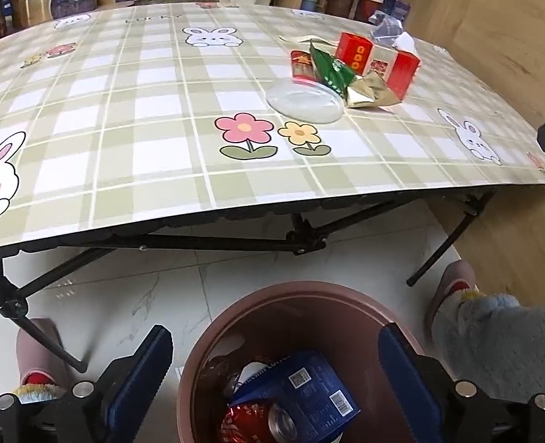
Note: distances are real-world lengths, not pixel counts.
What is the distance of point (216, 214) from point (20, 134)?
0.178m

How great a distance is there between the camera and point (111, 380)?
0.070 meters

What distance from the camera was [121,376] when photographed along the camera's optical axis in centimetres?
7.2

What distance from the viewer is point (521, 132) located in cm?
42.2

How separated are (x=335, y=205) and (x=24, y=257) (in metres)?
0.788

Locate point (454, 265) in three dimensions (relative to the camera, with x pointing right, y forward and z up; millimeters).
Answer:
(528, 767, -120)

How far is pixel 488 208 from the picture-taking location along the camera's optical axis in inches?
28.93

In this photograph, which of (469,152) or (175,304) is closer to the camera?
(469,152)

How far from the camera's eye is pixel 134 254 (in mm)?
669

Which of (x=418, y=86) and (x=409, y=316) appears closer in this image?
(x=418, y=86)

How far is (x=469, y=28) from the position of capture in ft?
2.106

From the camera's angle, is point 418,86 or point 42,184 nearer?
point 42,184

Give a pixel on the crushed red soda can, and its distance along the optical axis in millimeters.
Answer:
(259, 435), 307 millimeters

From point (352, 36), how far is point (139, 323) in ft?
2.021

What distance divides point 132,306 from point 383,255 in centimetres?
65.1

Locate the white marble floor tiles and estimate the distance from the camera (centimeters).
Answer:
[127,291], 60.7 centimeters

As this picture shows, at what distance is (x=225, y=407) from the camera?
34.7 centimetres

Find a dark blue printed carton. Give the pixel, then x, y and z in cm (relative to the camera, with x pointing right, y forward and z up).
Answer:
(305, 395), at (4.4, 36.5, -23.4)

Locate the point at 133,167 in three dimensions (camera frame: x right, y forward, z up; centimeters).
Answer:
(-8.2, 16.6, 3.3)

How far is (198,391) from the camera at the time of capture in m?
0.251
